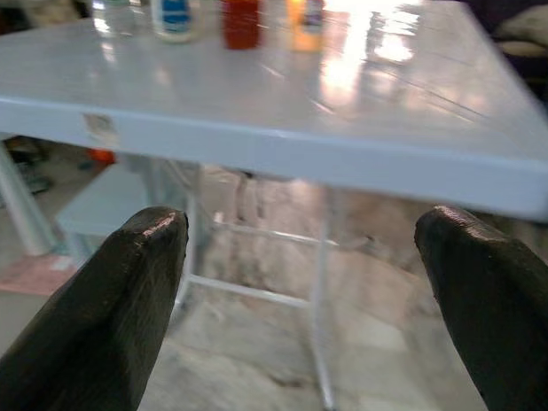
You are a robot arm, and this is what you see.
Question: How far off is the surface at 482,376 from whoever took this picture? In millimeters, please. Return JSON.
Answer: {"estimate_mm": 76}

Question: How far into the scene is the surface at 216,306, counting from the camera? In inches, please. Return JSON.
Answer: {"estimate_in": 40.9}

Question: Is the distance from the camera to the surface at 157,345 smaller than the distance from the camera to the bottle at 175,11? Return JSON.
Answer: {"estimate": true}

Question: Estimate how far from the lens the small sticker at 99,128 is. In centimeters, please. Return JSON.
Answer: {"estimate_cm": 34.2}

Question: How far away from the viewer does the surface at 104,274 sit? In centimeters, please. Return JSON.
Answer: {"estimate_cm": 6.5}

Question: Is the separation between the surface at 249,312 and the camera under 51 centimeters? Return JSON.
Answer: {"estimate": false}

